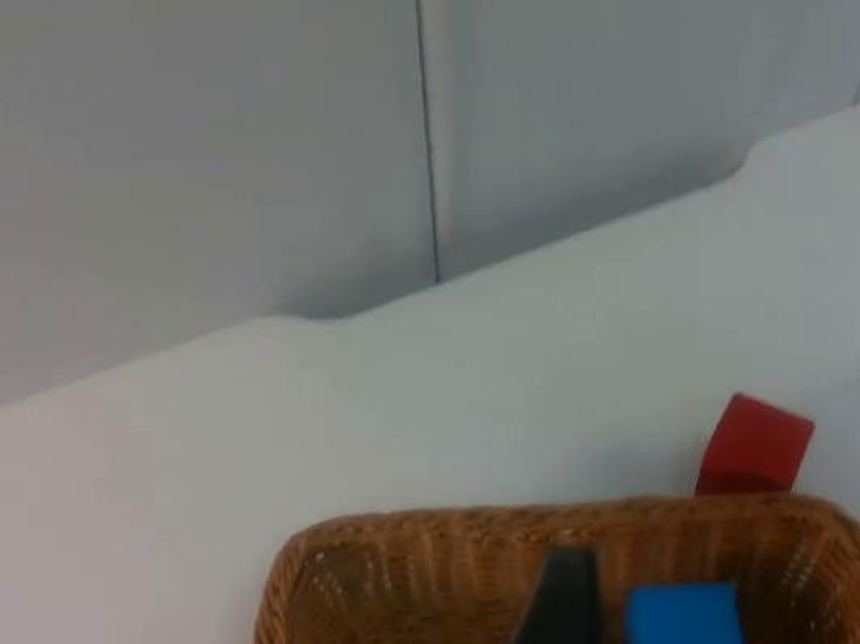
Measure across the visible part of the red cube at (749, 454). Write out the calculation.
True size ≈ 4.9 cm
Endpoints: (710, 439), (798, 473)
Size in the image = √((798 − 710)² + (473 − 439)²) = 94 px
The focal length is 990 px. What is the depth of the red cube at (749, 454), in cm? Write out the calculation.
Depth = focal length × true size ÷ size in the image = 990 × 4.9 ÷ 94 = 51.6 cm
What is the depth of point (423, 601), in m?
0.51
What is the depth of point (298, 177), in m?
0.61
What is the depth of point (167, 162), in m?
0.56
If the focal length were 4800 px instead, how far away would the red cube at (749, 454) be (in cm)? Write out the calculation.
Depth = focal length × true size ÷ size in the image = 4800 × 4.9 ÷ 94 = 250.2 cm
